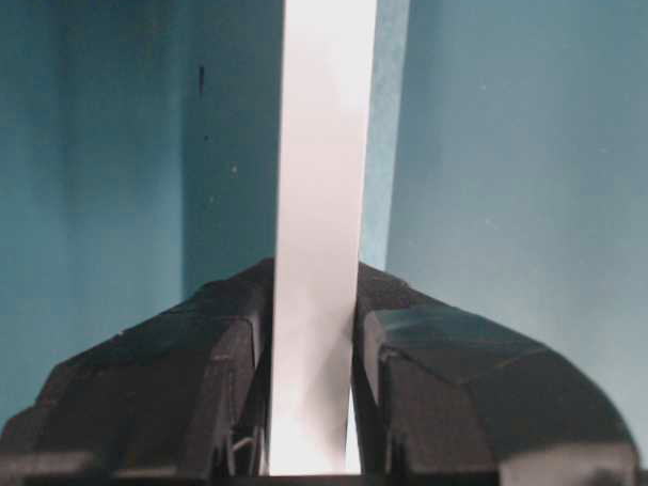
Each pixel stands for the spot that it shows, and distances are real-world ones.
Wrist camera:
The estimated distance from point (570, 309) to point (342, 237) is 11.9 centimeters.
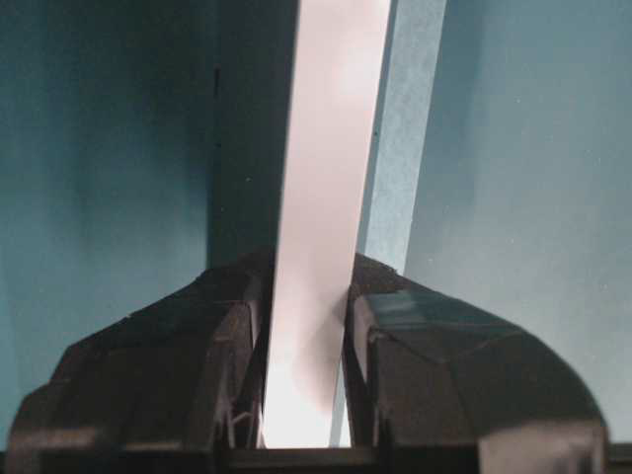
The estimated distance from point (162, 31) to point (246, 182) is 4.3 centimeters.
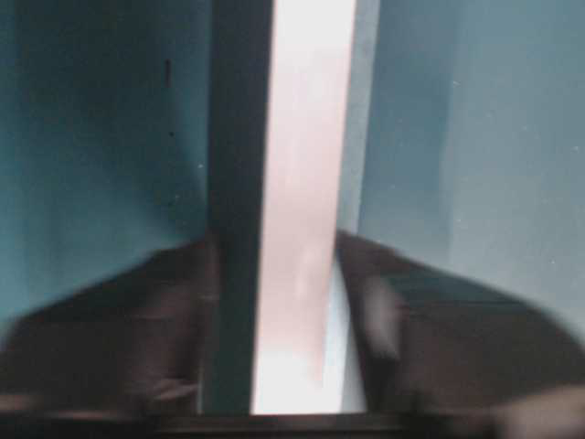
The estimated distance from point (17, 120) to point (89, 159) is 2.1 centimeters.
